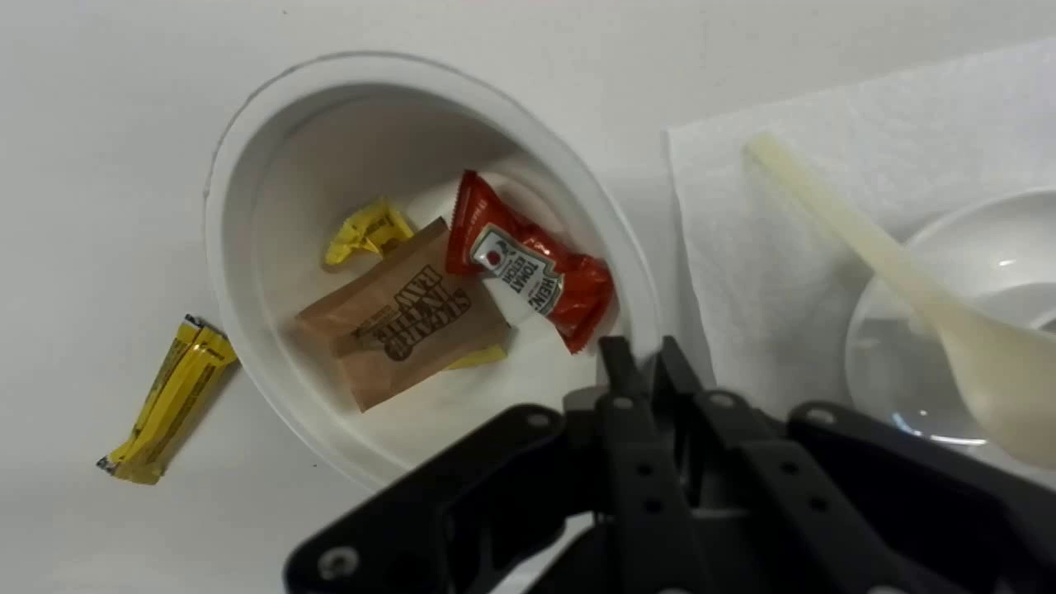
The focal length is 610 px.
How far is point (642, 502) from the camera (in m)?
0.089
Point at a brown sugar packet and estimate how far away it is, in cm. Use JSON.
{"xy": [405, 317], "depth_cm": 22.6}
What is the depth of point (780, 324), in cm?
25.2
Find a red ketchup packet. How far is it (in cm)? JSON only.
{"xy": [528, 257], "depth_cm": 20.3}
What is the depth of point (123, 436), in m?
0.321
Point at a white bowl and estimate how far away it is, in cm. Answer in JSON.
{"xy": [234, 240], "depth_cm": 20.7}
